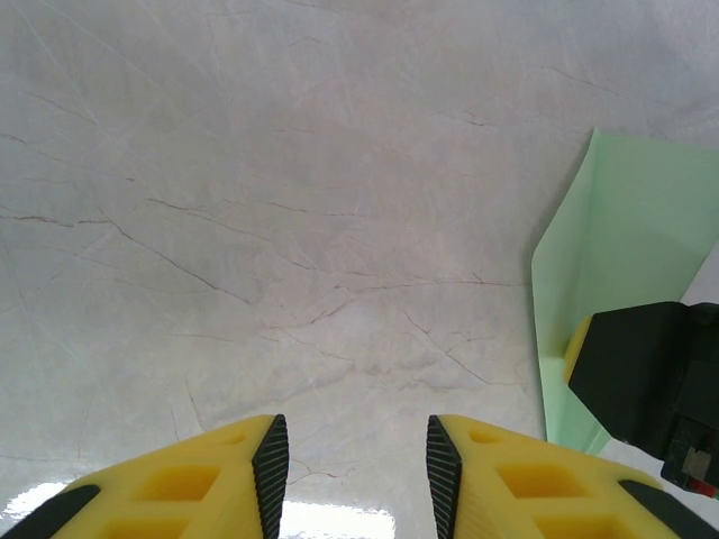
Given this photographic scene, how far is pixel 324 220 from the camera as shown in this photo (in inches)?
7.56

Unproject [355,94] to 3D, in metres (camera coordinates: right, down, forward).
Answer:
(0.001, -0.080, 0.199)

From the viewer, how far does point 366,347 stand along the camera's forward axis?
0.197 m

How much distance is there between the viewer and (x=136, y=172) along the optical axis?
165mm

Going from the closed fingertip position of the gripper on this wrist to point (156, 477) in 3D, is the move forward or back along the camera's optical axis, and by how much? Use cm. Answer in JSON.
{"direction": "back", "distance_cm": 2.5}

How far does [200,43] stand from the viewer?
175 mm

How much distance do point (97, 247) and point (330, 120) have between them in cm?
10.7

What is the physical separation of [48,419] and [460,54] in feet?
0.777

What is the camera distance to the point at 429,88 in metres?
0.213

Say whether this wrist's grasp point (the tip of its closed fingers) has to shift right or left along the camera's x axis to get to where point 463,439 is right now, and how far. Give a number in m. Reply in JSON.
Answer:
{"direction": "right", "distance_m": 0.018}

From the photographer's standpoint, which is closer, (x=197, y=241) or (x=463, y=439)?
(x=463, y=439)

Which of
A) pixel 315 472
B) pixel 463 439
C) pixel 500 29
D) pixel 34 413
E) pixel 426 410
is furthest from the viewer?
pixel 500 29

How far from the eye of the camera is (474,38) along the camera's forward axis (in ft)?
0.734

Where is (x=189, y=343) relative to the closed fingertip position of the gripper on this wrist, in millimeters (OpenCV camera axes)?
(-64, -7, 78)

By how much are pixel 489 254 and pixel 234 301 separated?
0.127 metres

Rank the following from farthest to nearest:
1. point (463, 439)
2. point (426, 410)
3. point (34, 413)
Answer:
point (426, 410) → point (34, 413) → point (463, 439)

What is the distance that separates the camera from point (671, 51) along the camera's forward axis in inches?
11.00

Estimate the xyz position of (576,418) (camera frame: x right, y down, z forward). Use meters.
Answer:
(0.124, 0.081, 0.242)

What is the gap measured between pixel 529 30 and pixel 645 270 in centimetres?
15.4

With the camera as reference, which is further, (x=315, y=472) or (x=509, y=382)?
(x=509, y=382)

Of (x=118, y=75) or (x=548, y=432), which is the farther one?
(x=548, y=432)

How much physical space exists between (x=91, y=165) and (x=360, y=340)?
126 millimetres

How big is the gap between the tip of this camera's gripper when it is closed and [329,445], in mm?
106

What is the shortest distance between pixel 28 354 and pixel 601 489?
17.3 cm

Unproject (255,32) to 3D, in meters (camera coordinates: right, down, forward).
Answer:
(-0.041, -0.100, 0.183)

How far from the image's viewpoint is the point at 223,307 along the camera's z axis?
17.5 cm

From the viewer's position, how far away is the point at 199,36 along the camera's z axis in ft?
0.574
